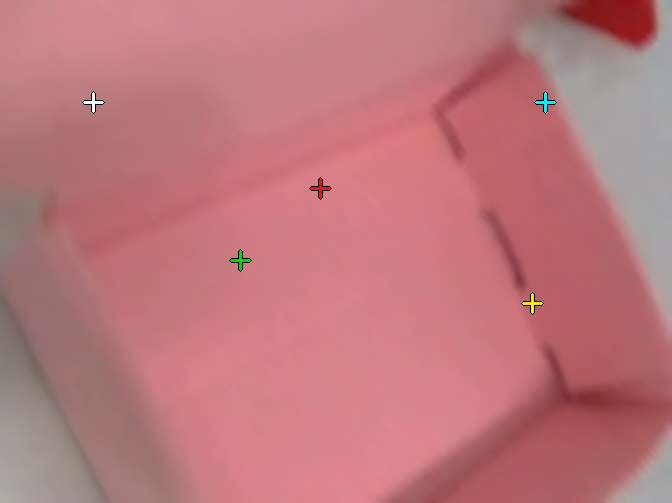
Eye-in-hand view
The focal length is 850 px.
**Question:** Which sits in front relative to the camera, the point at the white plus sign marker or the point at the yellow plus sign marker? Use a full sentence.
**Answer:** Between the point at the white plus sign marker and the point at the yellow plus sign marker, the one closer to the camera is the point at the white plus sign marker.

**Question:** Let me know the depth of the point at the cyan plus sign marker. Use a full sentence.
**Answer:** In this image, the depth of the point at the cyan plus sign marker is roughly 24.2 centimetres.

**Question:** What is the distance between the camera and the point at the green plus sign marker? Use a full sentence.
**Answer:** Seen from the camera, the point at the green plus sign marker lies at a depth of 22.1 centimetres.

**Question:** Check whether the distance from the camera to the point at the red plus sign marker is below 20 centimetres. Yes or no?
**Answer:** No

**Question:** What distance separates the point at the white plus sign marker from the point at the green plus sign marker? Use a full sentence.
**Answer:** The distance from the point at the white plus sign marker to the point at the green plus sign marker is 8.8 centimetres.

